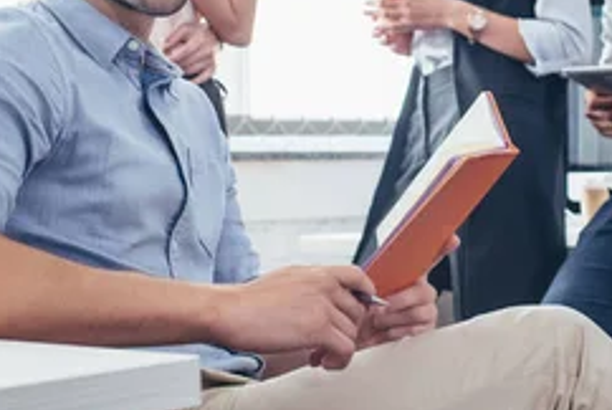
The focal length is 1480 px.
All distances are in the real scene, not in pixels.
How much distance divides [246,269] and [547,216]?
3.45 ft

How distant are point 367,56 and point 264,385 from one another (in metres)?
2.68

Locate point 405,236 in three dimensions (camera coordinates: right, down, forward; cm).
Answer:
(9, 3, 129)

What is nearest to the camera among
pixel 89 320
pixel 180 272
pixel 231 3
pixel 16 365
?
pixel 16 365

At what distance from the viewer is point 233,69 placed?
11.7 ft

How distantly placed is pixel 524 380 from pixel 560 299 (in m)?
1.05

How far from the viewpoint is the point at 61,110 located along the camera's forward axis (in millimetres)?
1360

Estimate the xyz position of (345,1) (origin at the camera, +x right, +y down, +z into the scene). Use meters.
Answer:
(0.10, -0.53, 3.84)

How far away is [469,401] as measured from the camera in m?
1.25

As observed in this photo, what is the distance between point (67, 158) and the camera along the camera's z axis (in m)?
1.39

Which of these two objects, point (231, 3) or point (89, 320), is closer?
point (89, 320)

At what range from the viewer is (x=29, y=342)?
3.69 ft

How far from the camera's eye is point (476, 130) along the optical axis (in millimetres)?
1292

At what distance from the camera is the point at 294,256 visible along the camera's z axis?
3.57 meters

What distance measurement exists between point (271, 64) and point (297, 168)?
0.29 metres

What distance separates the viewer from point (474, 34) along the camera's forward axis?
104 inches

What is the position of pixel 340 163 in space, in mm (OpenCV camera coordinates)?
(85, -103, 3683)

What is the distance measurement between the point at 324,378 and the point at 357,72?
2662mm

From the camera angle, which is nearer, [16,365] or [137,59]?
[16,365]

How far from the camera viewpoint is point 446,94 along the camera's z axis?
8.85ft

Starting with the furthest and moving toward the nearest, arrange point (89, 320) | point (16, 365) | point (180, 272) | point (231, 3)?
1. point (231, 3)
2. point (180, 272)
3. point (89, 320)
4. point (16, 365)

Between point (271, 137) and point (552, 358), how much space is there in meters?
2.40
